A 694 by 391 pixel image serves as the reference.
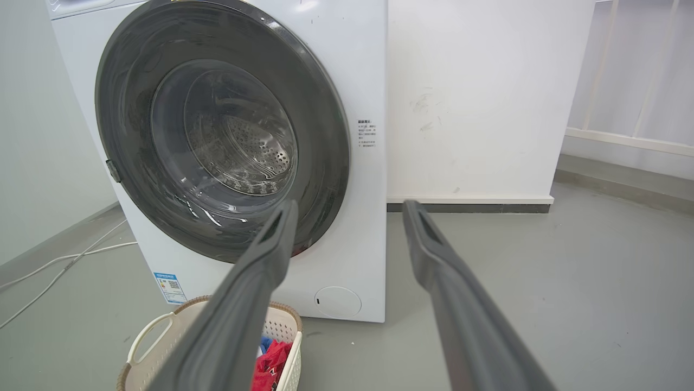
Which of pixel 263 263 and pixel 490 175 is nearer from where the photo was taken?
pixel 263 263

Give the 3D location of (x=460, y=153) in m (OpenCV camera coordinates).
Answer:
(0.451, -0.150, 1.041)

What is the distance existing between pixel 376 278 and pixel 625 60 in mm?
1476

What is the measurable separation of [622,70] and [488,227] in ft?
3.10

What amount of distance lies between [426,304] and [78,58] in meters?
0.94

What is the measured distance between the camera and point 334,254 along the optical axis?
57.8cm

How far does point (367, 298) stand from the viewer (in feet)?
2.05

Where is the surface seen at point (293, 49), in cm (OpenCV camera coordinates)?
(-7.2, -19.7, 36.8)

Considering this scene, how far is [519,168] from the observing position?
40.48 inches

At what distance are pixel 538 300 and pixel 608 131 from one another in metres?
1.07

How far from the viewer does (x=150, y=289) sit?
84.8 centimetres

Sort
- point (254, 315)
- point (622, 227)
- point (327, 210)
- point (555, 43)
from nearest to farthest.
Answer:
point (254, 315)
point (327, 210)
point (555, 43)
point (622, 227)

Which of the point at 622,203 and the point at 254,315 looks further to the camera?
the point at 622,203

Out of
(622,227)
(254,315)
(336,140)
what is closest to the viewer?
(254,315)

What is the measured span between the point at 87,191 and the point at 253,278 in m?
1.58

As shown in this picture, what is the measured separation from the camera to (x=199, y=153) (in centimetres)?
59.5

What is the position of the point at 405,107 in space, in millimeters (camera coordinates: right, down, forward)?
(226, -317, 1001)

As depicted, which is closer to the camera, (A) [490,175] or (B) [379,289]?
(B) [379,289]

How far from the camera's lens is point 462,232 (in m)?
1.02

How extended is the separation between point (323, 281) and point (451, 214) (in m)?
0.73

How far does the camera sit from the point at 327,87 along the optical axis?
0.39 metres

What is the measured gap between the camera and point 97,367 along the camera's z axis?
2.010 feet

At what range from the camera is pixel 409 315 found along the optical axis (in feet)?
2.32
